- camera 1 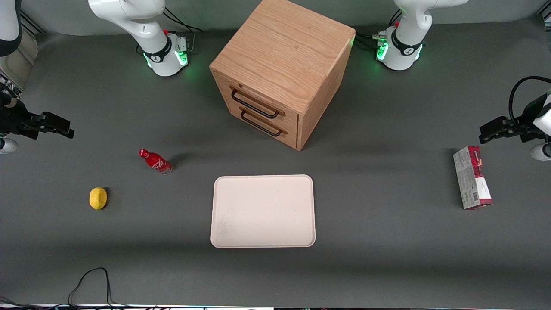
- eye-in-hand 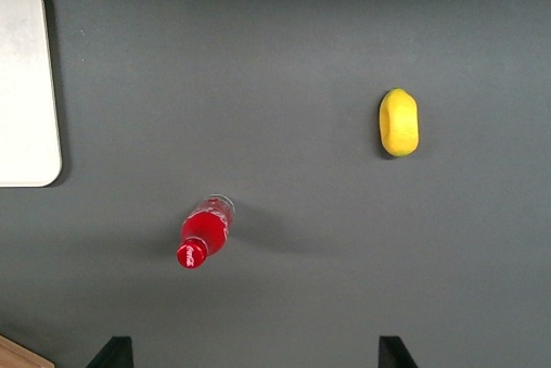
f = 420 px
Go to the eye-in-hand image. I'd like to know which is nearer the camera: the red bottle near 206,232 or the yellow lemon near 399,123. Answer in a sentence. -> Measured from the camera, the closer of the red bottle near 206,232 and the yellow lemon near 399,123 is the red bottle.
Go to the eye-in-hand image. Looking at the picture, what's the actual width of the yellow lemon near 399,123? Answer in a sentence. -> Width-wise, the yellow lemon near 399,123 comes in at 5.3cm.
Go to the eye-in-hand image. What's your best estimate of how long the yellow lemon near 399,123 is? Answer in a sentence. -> The object referred to as the yellow lemon near 399,123 is roughly 8.7cm long.
